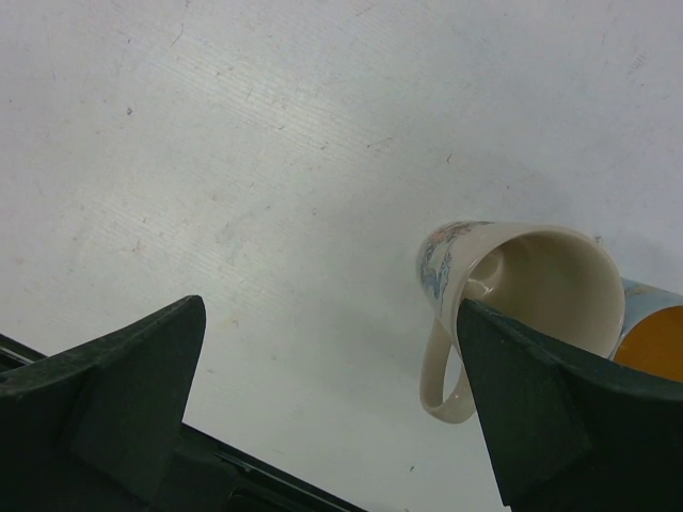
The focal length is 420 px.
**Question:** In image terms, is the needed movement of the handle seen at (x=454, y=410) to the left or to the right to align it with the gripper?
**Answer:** left

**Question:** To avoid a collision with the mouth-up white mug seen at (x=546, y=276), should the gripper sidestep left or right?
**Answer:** left

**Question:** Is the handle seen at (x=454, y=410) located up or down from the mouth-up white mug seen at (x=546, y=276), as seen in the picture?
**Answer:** down

